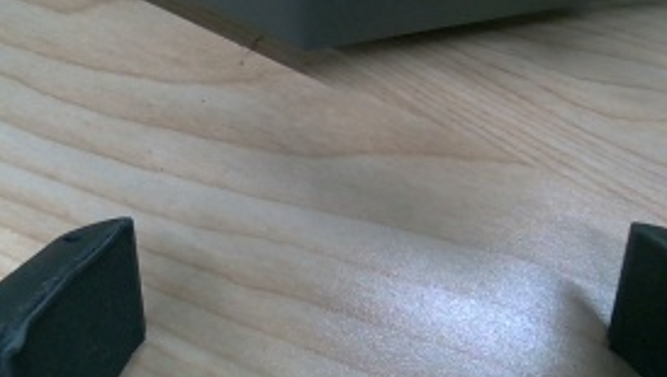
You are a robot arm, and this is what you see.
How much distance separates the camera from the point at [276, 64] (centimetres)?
18.4
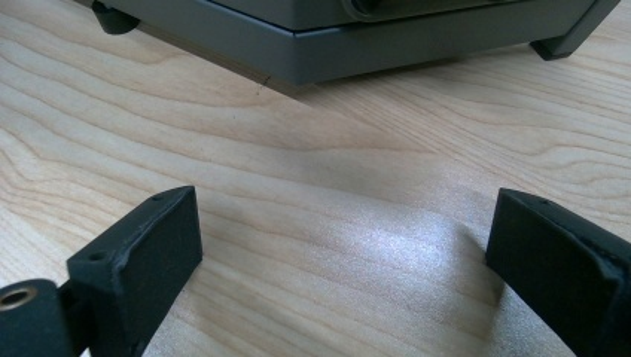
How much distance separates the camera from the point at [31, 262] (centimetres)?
13.7
